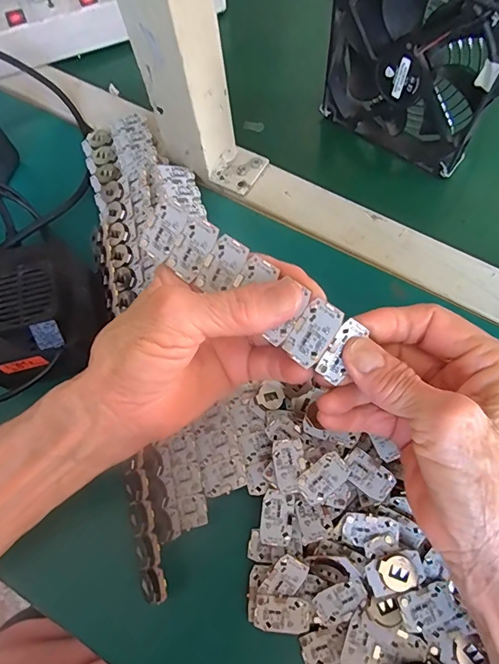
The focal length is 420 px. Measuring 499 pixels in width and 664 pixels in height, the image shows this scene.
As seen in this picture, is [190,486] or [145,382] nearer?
[145,382]

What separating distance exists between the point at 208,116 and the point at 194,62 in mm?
39

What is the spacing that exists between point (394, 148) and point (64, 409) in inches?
12.37

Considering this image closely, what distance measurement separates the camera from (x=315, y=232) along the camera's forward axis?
32.6 centimetres

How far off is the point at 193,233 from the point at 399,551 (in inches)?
7.63

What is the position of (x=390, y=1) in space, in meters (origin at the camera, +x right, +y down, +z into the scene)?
(0.090, -0.208, 0.283)

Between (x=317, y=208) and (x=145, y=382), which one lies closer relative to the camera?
(x=145, y=382)

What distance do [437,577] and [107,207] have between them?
1.049ft

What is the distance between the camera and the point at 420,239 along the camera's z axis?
31.6 centimetres

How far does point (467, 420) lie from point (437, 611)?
0.390 ft

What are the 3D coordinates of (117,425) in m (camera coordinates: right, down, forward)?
(-0.061, 0.044, 0.199)

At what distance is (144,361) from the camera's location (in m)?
0.183

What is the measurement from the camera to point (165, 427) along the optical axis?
0.208 m

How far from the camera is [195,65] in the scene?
0.275m

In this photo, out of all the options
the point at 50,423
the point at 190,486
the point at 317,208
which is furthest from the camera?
the point at 317,208

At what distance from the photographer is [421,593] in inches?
7.98

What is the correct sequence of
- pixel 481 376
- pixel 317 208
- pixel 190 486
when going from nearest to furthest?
pixel 481 376 → pixel 190 486 → pixel 317 208

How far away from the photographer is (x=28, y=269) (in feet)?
0.859

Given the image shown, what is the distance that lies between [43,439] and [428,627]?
212mm

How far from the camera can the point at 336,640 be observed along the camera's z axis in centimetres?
21.2

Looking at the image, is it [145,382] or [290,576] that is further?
[290,576]

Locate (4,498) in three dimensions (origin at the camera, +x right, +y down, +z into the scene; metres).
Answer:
(-0.121, 0.083, 0.211)

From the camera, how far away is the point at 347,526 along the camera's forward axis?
0.223m
